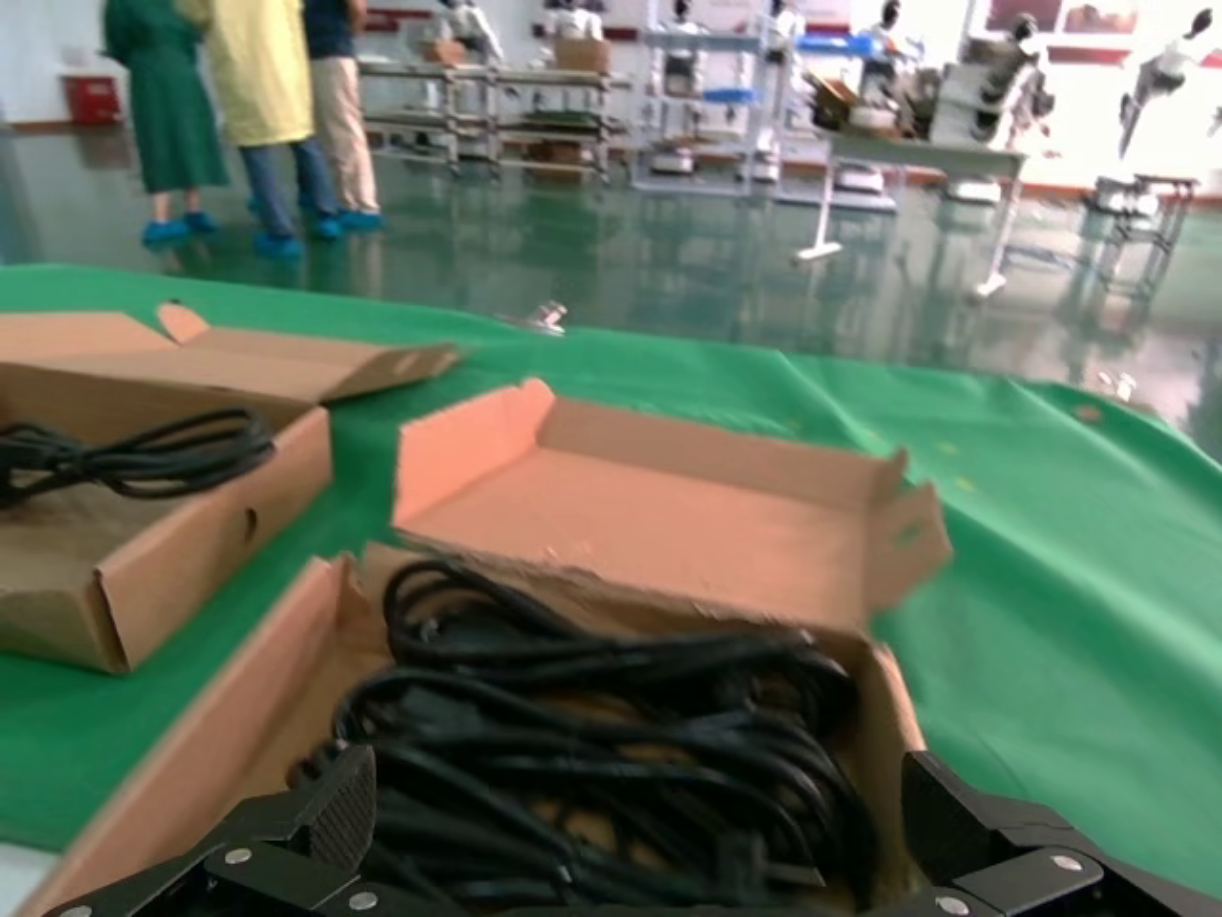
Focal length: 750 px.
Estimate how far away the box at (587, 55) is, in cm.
500.9
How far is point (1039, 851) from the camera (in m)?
0.102
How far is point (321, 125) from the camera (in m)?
3.820
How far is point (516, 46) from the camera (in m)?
5.243
